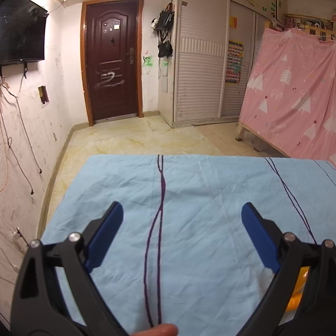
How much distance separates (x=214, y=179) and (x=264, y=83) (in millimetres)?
1672

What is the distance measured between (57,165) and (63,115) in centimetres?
81.8

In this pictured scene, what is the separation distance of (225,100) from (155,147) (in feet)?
4.370

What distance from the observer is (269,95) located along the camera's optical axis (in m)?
1.259

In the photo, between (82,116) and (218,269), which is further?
(82,116)

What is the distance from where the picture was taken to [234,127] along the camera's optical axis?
2201 millimetres

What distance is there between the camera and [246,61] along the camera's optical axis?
72.42 inches

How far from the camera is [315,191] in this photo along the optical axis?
0.634ft

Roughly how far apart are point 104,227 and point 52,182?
1554mm

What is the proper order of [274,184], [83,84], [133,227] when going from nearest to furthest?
[133,227] → [274,184] → [83,84]

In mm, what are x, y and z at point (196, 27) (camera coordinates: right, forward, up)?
(300, 1336, 1691)

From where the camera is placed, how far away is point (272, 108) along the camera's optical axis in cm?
126.6

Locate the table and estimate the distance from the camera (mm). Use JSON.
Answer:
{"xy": [205, 186], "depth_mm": 215}

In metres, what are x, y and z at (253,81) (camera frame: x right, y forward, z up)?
(0.926, 1.397, 0.962)

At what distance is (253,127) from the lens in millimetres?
1562

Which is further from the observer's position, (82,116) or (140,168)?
(82,116)

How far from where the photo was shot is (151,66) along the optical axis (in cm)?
202.3

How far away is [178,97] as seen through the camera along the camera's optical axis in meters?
1.882
